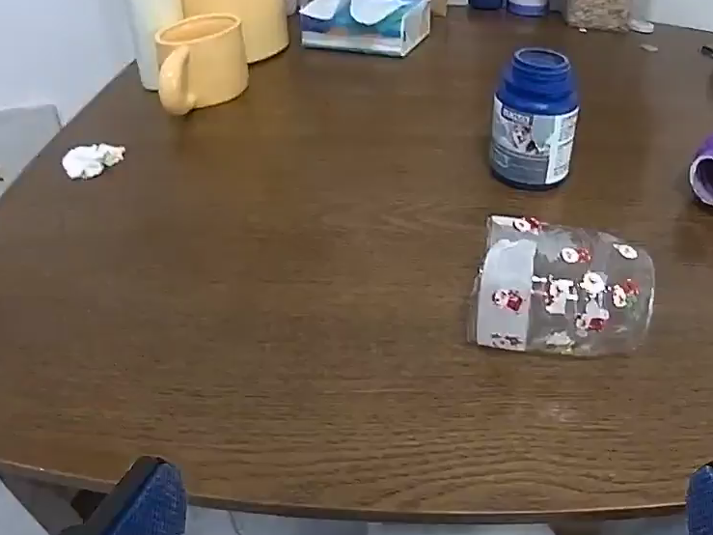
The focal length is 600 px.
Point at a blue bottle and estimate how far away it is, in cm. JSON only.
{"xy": [532, 109], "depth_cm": 40.5}
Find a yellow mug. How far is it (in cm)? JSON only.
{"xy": [205, 70], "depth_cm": 53.0}
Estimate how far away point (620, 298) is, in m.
0.29
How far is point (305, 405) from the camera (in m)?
0.30
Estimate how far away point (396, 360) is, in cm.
32.5
